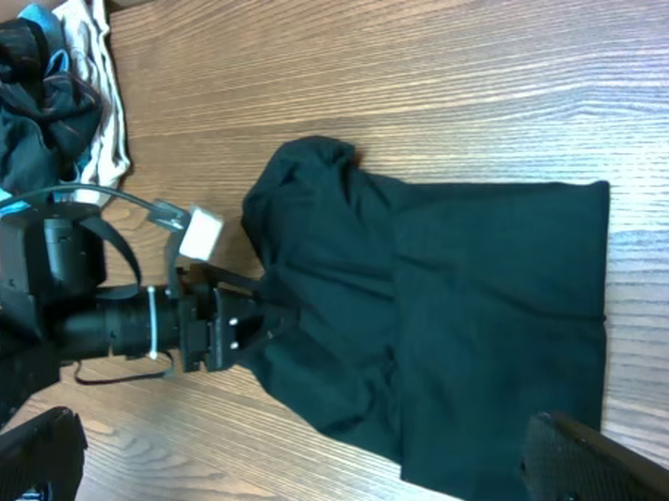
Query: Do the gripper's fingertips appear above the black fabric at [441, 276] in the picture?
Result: no
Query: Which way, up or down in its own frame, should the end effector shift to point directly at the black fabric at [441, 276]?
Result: down
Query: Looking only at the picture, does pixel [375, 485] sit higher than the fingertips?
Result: no
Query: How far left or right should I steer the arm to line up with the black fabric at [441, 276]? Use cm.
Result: right: 11.1 centimeters
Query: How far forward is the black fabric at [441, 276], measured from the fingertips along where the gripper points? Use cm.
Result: 27.5 centimeters
